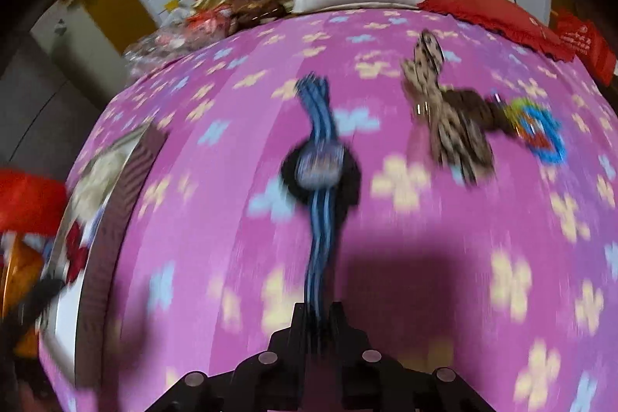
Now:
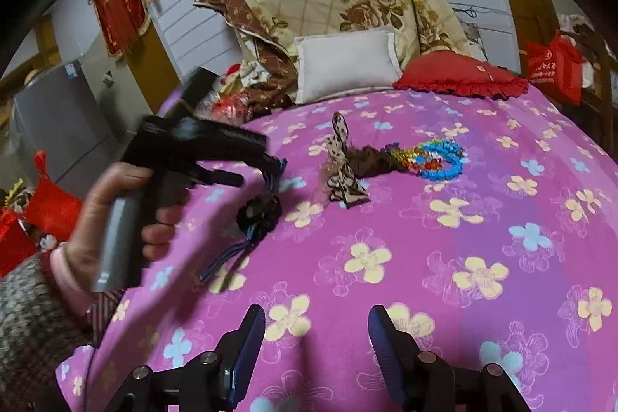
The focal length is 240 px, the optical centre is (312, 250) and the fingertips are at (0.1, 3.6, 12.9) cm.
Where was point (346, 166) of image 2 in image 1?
[457, 115]
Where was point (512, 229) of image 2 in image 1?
[606, 250]
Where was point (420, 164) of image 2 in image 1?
[529, 134]
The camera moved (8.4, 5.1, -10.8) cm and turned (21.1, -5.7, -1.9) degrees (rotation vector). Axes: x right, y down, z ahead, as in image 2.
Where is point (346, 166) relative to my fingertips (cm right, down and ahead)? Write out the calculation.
In image 1: (457, 115)
Lens distortion: too large to triangulate
Depth ≈ 24.3 cm
Right of the camera ≈ 3.6 cm
Down from the camera ≈ -9.0 cm
From the fingertips = (right, down, depth) − fingertips = (3.6, -9.0, 24.3) − (0.1, 3.6, 12.9) = (3.5, -12.6, 11.4) cm
Would closing now pinch that exact spot? no
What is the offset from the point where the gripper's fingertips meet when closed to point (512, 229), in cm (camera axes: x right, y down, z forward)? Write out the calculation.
In image 1: (606, 250)
Lens distortion: too large to triangulate
Depth ≈ 15.5 cm
Right of the camera ≈ 17.5 cm
Down from the camera ≈ -1.8 cm
From the fingertips = (right, down, depth) − fingertips = (17.5, -1.8, 15.5) − (0.1, 3.6, 12.9) = (17.4, -5.4, 2.6) cm
Would closing now pinch that exact spot? no
